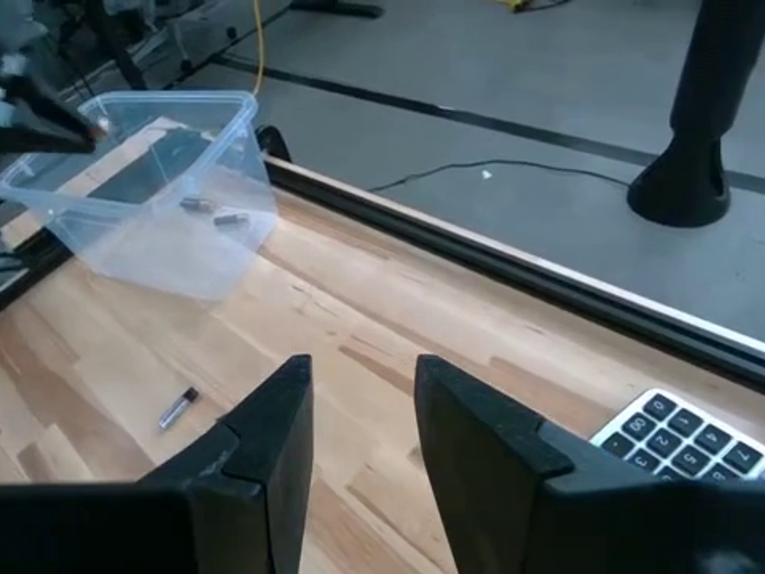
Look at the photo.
### How far is it, along the gripper's heading, from the fingertips to the calculator seen at (665,436), in metres?
About 0.188 meters, forward only.

### I'm trying to aim at the calculator seen at (665,436) — tell me the sideways and up/down shift. (Unit: metres)
The move is 0.215 meters right and 0.154 meters down.

